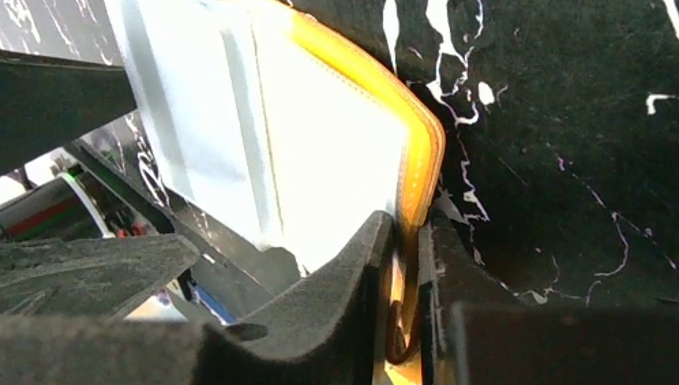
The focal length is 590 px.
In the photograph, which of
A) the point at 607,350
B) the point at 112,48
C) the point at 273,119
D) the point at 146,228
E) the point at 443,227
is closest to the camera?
the point at 607,350

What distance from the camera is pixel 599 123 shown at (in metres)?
0.10

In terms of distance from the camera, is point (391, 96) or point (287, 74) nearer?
point (391, 96)

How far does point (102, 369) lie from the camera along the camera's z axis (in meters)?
0.04

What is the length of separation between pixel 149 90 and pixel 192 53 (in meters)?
0.04

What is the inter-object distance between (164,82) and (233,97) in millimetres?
37

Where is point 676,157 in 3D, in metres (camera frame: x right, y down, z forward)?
(0.055, -0.005, 0.089)

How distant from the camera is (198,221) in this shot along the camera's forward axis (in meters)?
0.31

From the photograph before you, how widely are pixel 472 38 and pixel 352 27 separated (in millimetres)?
36

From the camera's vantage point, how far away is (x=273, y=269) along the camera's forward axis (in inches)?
10.41

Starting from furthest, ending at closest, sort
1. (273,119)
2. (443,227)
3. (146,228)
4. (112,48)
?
(146,228) → (112,48) → (273,119) → (443,227)

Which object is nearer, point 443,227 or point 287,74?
point 443,227

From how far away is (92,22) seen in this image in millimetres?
278

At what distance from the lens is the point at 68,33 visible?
313mm

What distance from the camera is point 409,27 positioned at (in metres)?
0.12

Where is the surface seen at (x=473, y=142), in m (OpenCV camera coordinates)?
(0.029, -0.011, 0.124)

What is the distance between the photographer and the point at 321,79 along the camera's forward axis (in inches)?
5.85

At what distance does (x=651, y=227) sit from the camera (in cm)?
9.9

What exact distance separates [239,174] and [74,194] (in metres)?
0.26

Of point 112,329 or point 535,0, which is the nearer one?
point 112,329

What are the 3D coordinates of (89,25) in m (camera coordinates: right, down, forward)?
(-0.111, -0.076, 0.282)

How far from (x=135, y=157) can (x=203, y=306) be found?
0.376 ft

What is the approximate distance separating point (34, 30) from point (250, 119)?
24.3cm
